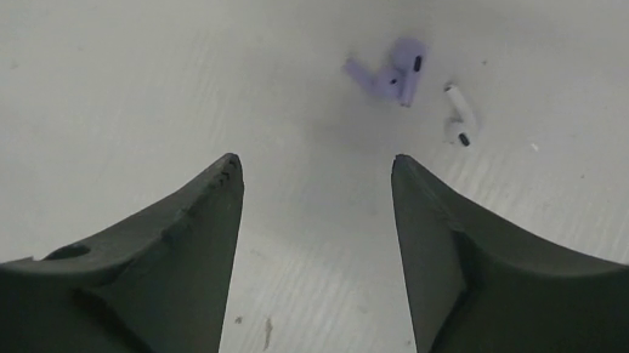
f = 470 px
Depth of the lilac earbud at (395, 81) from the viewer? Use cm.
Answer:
23.1 centimeters
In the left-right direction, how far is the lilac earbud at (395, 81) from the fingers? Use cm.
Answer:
3.7 centimeters right
